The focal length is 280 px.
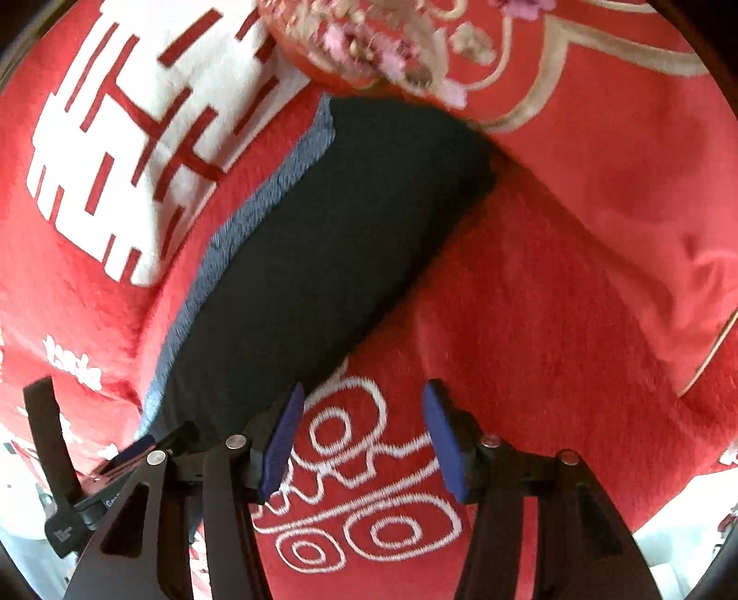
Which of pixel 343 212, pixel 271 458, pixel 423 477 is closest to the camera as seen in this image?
pixel 271 458

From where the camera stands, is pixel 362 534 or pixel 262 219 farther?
pixel 262 219

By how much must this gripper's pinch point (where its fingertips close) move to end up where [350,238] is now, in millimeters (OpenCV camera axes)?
(-8, -76, 19)

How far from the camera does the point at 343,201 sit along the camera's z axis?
0.152 m

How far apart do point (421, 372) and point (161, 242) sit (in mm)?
316

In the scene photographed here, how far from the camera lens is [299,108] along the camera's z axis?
22.3 cm

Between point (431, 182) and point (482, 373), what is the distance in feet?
0.297

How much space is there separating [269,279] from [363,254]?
69mm

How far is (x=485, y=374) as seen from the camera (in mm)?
108

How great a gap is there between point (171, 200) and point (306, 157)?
18.2cm

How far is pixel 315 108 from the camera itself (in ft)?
0.688

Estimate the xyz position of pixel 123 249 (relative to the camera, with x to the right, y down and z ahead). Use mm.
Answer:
(-276, -73, 235)

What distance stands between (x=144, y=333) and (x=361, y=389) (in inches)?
15.94

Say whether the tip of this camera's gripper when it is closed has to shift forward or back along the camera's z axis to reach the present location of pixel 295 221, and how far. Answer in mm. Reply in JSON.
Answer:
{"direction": "forward", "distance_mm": 40}

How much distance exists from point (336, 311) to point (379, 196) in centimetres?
6.4

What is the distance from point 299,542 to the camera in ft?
0.501

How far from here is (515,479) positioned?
2.11 inches

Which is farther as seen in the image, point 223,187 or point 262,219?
point 223,187

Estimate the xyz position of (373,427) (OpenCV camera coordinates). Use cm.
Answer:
(0.5, 5.6, 13.2)

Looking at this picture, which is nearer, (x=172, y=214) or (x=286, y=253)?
(x=286, y=253)

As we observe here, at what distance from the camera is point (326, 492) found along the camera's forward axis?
143mm

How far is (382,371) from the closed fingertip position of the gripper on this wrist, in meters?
0.013

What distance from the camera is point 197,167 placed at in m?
0.232

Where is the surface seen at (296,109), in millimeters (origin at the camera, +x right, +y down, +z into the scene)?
(-66, -203, 225)

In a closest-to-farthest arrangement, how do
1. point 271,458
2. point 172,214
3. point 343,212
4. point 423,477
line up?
point 271,458, point 423,477, point 343,212, point 172,214

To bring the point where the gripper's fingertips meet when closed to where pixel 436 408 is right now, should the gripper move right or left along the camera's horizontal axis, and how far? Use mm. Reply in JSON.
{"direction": "right", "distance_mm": 24}

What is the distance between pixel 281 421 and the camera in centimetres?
8.3
